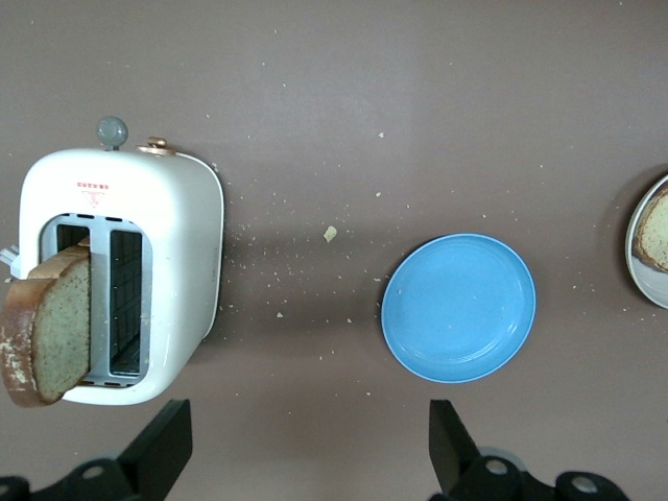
Which way the slice moves to reach the blue plate located at (457, 312), left or right in the image: right.
The blue plate located at (457, 312) is the target; the vertical direction the toaster needs to travel in the image is down.
Moving the toaster over to the slice requires a horizontal shift in the frame to the left.
Considering only the image's vertical axis, the way the slice lies from the toaster is down.
